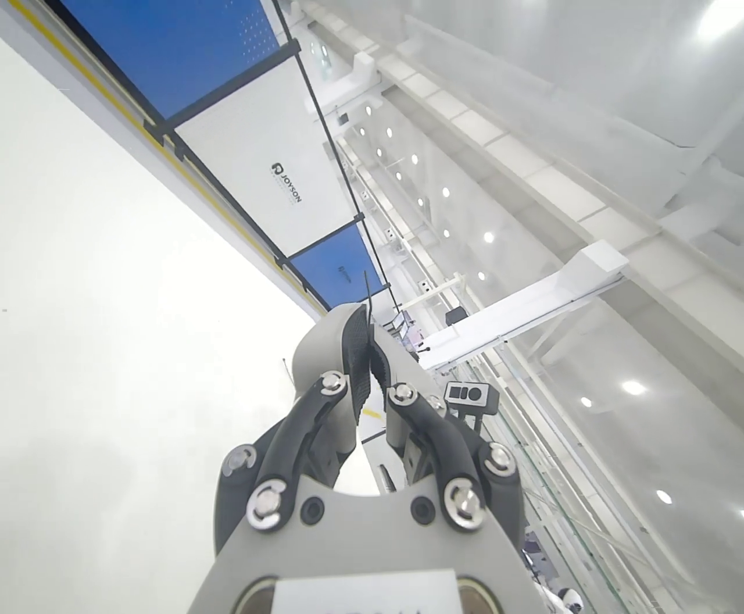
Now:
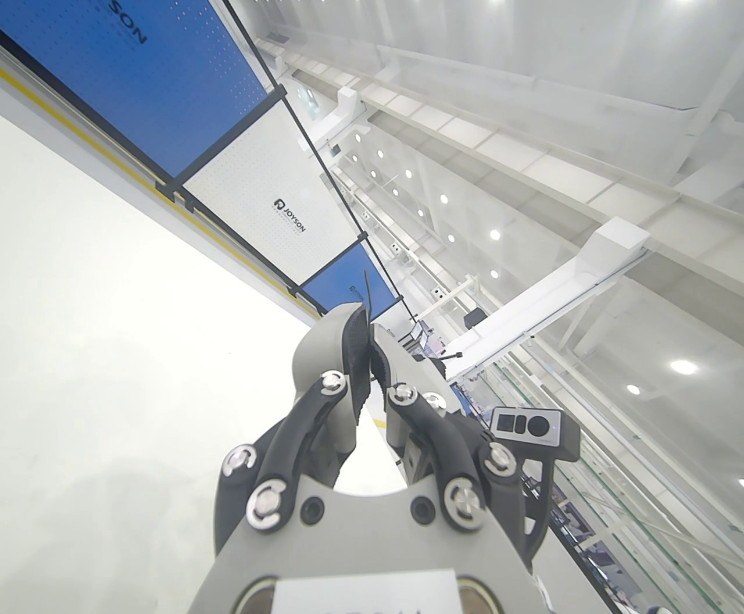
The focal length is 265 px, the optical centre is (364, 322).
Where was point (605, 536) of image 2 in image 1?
[537, 527]
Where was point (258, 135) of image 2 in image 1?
[265, 90]
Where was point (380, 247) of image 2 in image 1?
[375, 230]
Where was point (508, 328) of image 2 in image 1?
[485, 330]
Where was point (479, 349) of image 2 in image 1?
[455, 346]
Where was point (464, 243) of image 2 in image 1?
[458, 241]
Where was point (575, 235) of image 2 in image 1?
[562, 251]
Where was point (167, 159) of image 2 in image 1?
[161, 97]
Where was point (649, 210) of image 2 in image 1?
[632, 238]
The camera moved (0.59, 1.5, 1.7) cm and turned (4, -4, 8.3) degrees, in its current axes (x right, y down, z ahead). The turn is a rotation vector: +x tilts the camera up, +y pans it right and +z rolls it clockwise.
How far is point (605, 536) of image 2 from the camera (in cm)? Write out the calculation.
Same point in image 1: (537, 527)
Lens distortion: too large to triangulate
Estimated depth ≈ 397.3 cm
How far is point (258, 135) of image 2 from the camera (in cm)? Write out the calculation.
Same point in image 1: (265, 90)
Lens distortion: small
Corrected for the turn = (265, 90) rotated by (-4, 4, -8.3) degrees = (262, 140)
Disparity in y = 140 − 135 = 5 px, too small to triangulate
Estimated depth ≈ 172.4 cm
